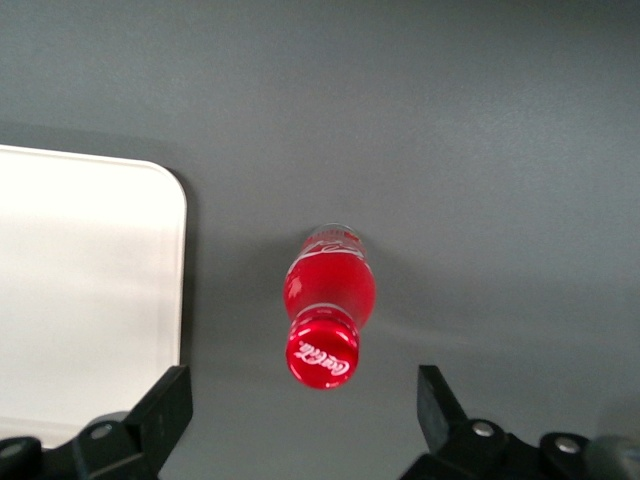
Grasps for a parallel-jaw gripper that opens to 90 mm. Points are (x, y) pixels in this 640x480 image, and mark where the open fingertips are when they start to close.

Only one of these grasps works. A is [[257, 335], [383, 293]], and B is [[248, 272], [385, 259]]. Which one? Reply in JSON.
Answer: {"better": "A", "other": "slips"}

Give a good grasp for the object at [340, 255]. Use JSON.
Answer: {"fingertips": [[267, 306], [380, 307]]}

